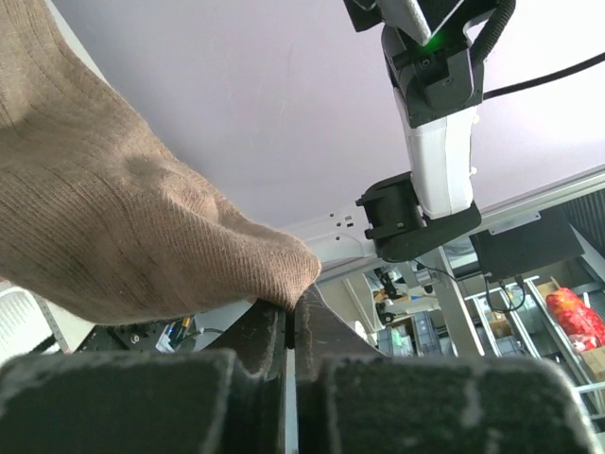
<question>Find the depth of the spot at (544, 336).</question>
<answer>~392.6 centimetres.</answer>
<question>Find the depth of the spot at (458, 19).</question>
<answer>~26.4 centimetres.</answer>
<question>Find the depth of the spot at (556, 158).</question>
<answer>~76.9 centimetres.</answer>
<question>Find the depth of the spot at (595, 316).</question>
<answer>~375.1 centimetres.</answer>
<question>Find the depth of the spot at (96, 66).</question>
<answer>~74.8 centimetres.</answer>
